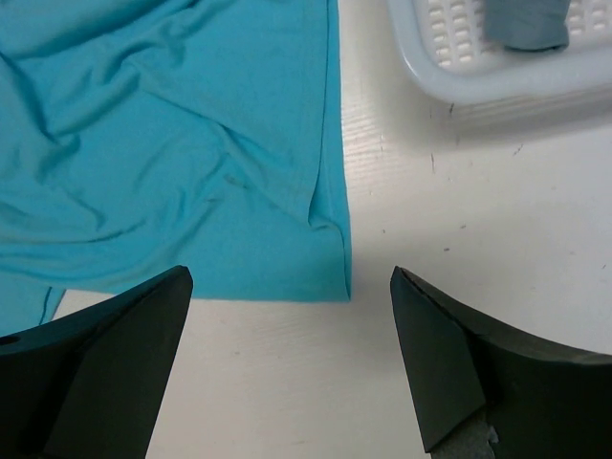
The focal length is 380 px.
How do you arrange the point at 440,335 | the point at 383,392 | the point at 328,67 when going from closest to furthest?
the point at 440,335 → the point at 328,67 → the point at 383,392

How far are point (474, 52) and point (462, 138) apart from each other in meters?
0.06

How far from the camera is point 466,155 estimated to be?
28.8 cm

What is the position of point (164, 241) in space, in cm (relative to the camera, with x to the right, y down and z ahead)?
(-12.0, 0.5, 31.7)

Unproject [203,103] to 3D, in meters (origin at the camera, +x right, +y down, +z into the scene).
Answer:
(-0.083, -0.106, 0.301)

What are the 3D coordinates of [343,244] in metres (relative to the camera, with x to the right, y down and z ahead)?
(0.030, 0.007, 0.304)

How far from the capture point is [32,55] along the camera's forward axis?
30.5 centimetres

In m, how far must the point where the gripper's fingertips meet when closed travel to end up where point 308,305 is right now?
0.17

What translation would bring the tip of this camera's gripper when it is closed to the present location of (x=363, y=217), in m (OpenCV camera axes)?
(0.053, -0.031, 0.152)

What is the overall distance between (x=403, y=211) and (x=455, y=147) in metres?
0.06

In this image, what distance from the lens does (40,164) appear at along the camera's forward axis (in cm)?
31.9

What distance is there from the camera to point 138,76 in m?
0.31

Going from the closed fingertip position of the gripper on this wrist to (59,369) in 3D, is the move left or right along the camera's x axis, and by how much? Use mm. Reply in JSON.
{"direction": "left", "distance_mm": 41}

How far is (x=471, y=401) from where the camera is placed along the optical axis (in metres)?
0.08

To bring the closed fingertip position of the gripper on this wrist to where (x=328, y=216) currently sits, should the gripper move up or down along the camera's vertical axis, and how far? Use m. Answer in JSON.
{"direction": "up", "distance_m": 0.032}

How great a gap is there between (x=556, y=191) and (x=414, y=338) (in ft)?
0.78

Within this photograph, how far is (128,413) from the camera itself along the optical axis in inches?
3.90

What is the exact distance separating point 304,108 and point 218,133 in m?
0.07

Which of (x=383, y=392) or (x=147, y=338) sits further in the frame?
(x=383, y=392)

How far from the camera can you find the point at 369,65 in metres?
0.29

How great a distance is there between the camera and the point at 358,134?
0.29 m

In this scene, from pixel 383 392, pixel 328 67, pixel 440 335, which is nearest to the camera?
pixel 440 335

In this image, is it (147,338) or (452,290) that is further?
(452,290)

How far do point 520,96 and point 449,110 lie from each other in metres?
0.10

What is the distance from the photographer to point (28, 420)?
0.06 metres

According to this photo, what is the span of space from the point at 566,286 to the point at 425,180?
5.47 inches
